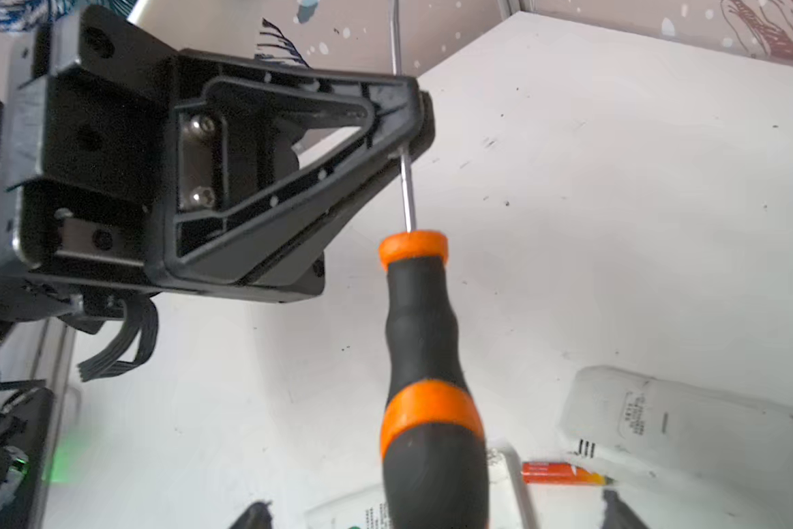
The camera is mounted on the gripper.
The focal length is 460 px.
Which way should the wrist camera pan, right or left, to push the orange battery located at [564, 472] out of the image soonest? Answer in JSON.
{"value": "left"}
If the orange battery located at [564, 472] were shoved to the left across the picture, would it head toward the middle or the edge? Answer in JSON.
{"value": "the middle"}
